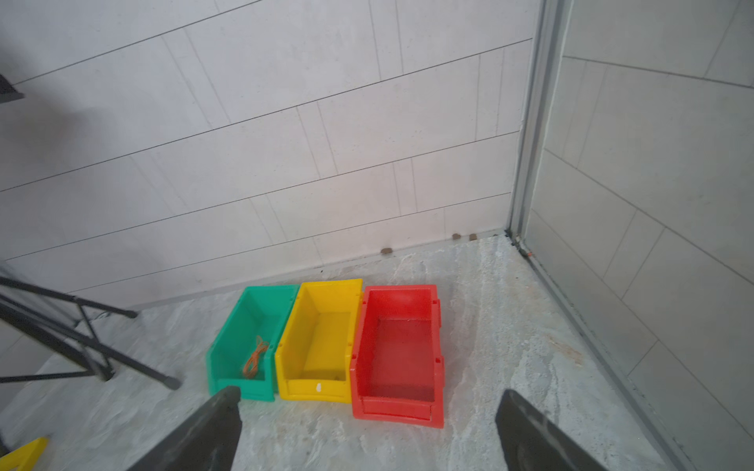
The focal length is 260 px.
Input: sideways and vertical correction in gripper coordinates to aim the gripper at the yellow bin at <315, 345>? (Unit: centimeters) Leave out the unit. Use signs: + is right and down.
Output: -9.6, 28.3
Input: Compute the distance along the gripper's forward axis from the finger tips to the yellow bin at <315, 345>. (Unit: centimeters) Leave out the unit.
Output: 30.3
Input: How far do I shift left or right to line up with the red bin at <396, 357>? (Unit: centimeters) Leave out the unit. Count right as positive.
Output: 4.9
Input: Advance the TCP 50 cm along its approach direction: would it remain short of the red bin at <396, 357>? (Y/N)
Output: N.
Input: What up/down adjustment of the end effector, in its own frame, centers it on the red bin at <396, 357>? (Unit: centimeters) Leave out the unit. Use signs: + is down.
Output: 25.8
